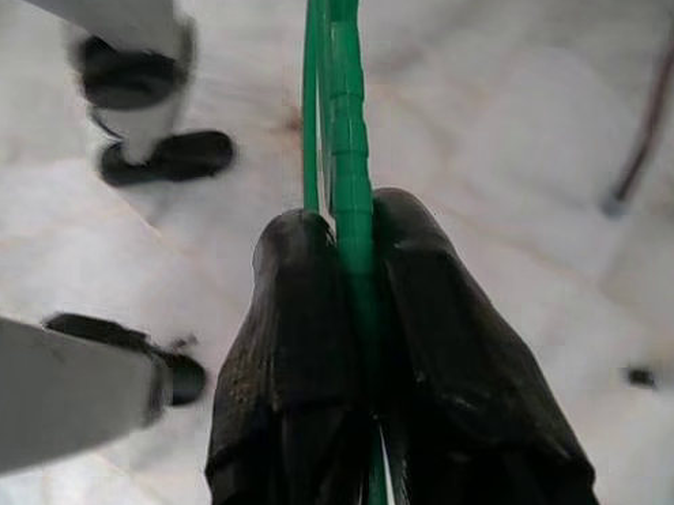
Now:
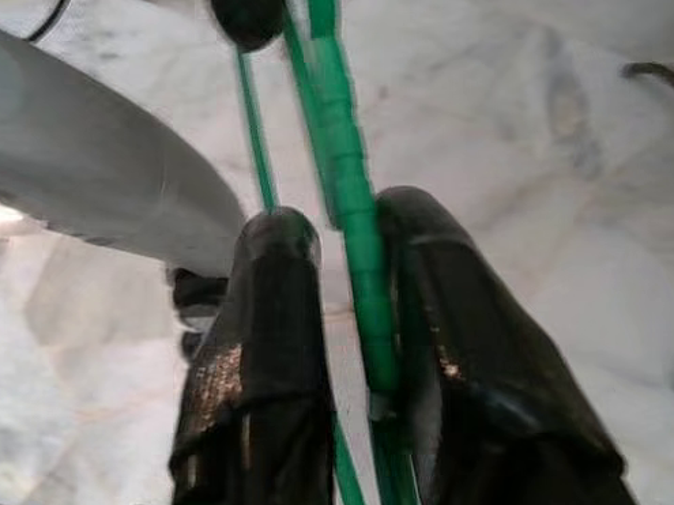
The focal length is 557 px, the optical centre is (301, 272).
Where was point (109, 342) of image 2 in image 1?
[14, 164]
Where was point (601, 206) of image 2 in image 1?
[554, 21]
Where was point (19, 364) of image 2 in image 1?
out of view
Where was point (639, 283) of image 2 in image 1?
[582, 106]
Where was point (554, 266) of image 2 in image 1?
[502, 85]
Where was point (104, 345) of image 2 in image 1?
[8, 167]
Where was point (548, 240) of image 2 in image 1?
[497, 57]
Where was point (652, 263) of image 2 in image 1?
[598, 85]
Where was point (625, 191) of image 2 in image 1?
[581, 5]
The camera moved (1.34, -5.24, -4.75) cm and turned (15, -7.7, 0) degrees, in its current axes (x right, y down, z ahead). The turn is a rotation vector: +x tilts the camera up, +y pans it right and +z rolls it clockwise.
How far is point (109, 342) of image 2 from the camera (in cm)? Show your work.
In image 1: (14, 164)
Lens distortion: small
Without the rotation = (14, 164) rotated by (-15, 7.7, 0) degrees = (107, 313)
Shift in y = 313 − 342 = -29 px
Pixels from centre = 313 − 272 = 41 px
Depth = (focal length × move down − pixels from centre × move ahead) ÷ shift = (557 × (-5.24) − 41 × (-4.75)) ÷ (-29) = (-2918.68 − (-194.75)) ÷ (-29) = -2723.93 ÷ (-29) = 93.9 cm
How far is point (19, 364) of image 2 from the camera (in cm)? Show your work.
In image 1: out of view, so can't triangulate
Depth by eye ≈ 92.4 cm
